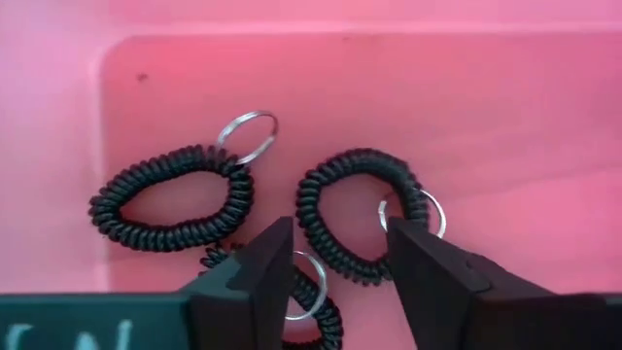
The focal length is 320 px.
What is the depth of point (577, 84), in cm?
12.8
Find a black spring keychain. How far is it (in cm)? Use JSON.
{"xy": [195, 232], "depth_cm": 11.7}
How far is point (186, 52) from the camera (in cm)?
12.2
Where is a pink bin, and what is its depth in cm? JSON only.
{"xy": [469, 86], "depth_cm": 12.7}
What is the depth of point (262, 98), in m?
0.12
